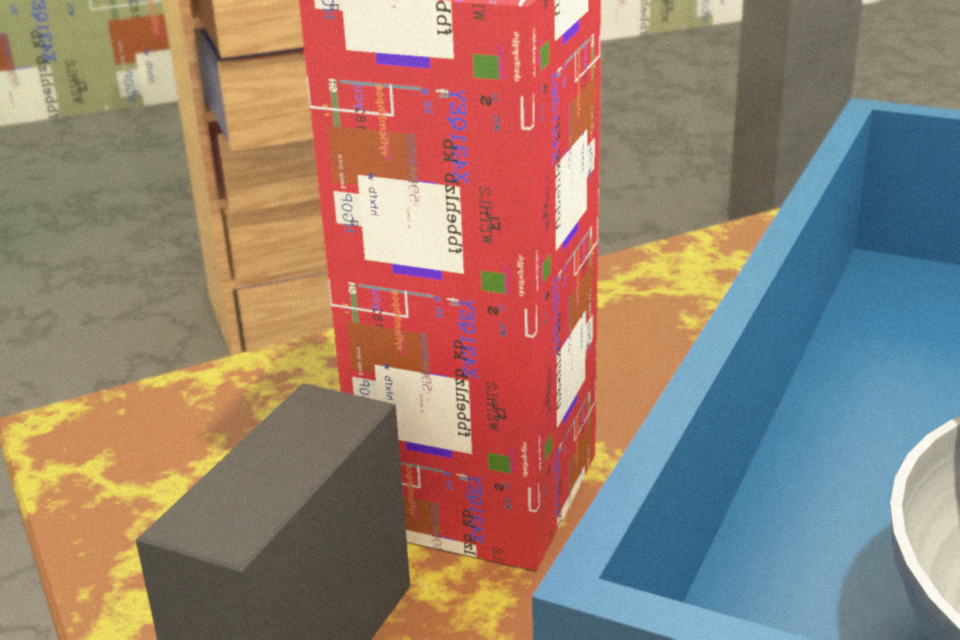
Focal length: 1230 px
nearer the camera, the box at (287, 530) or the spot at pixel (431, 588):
the box at (287, 530)
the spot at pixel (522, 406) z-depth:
38.2 cm
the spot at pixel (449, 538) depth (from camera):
41.9 cm
